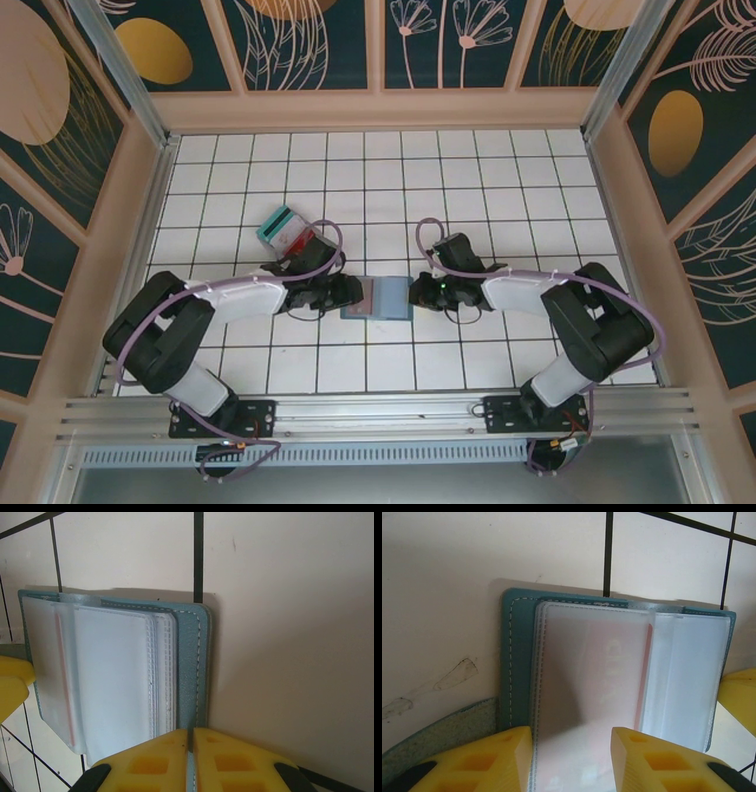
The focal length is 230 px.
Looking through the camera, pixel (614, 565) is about 10.6 cm away.
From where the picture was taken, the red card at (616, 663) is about 10.4 cm away.
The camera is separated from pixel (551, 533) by 8.9 cm.
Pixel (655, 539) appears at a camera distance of 11.6 cm.
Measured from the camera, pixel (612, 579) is 10.7 cm away.
